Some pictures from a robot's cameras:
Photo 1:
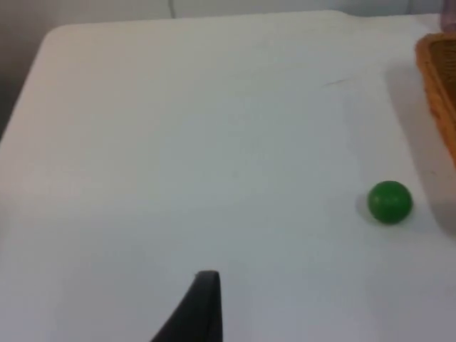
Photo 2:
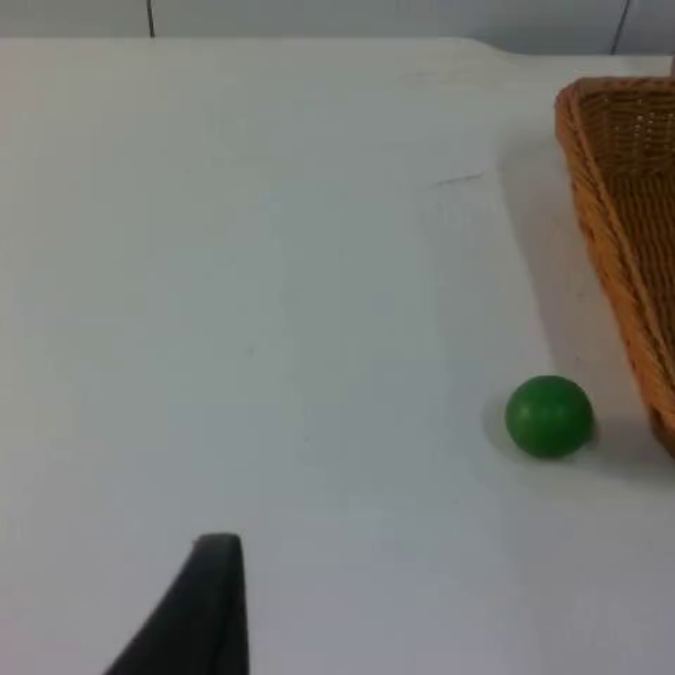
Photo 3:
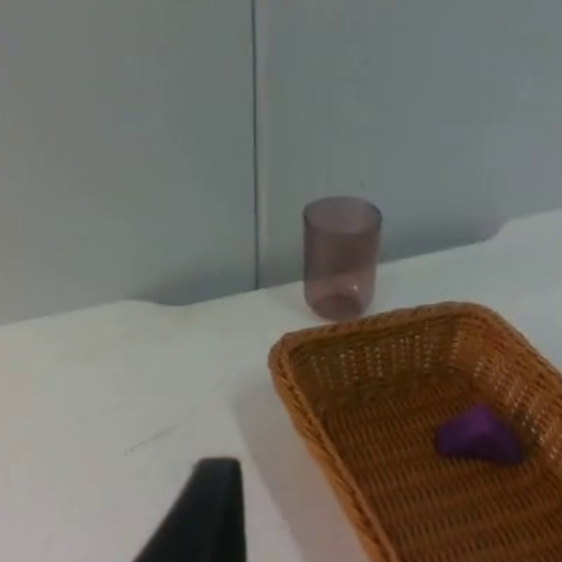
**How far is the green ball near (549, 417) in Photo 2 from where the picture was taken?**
442 millimetres.

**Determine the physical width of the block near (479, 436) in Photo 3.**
40 millimetres.

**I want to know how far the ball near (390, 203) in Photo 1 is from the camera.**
440 millimetres.

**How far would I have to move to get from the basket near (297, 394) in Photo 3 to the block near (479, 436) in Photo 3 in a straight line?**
133 millimetres.

